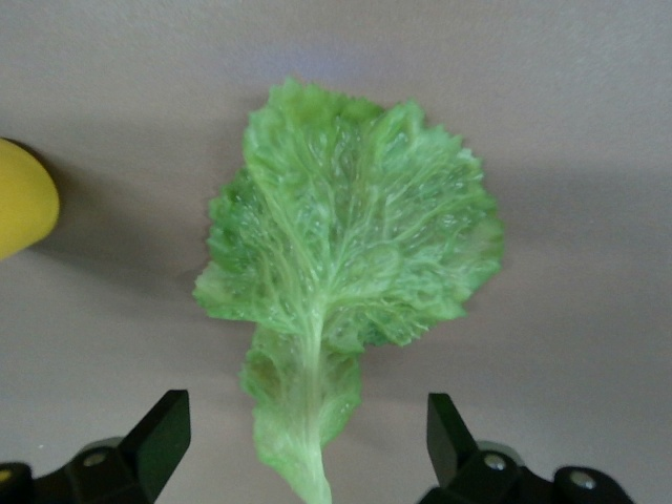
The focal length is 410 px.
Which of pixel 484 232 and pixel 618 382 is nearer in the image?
pixel 484 232

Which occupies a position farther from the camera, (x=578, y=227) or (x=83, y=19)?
(x=578, y=227)

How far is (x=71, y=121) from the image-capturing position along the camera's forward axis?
16.0cm

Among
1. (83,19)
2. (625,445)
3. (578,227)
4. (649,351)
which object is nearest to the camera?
(83,19)

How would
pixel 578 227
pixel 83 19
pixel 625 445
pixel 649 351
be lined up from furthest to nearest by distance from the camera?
pixel 625 445 → pixel 649 351 → pixel 578 227 → pixel 83 19

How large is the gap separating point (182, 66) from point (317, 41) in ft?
0.170

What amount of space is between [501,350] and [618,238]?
70 mm

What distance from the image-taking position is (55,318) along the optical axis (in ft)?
0.640

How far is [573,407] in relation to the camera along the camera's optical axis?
205 millimetres

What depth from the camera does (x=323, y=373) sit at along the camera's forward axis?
0.174m

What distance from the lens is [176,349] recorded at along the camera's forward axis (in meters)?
0.200

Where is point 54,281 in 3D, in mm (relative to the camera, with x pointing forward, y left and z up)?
(188, 133, -13)

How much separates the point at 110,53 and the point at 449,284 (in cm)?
15.7

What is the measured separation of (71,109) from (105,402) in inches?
5.84

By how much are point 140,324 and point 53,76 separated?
0.111 m

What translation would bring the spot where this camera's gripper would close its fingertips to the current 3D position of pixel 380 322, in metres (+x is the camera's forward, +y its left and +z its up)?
(0.015, -0.029, 0.029)

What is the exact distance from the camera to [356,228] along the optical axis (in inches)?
6.08

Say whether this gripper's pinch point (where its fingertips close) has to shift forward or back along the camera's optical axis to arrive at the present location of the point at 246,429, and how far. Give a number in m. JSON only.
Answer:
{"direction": "forward", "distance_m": 0.054}

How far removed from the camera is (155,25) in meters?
0.147

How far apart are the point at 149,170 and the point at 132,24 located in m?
0.053

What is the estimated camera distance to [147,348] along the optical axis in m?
0.200

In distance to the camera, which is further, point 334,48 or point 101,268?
point 101,268

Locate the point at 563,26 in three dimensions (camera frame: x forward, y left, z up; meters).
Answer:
(0.142, -0.079, 0.080)

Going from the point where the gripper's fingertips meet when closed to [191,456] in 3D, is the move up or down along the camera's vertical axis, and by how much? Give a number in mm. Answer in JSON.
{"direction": "down", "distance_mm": 54}

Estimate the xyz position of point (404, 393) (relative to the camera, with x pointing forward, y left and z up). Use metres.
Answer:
(0.205, -0.033, -0.071)

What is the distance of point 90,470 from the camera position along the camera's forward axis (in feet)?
0.330

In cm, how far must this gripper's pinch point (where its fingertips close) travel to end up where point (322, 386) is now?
1.0
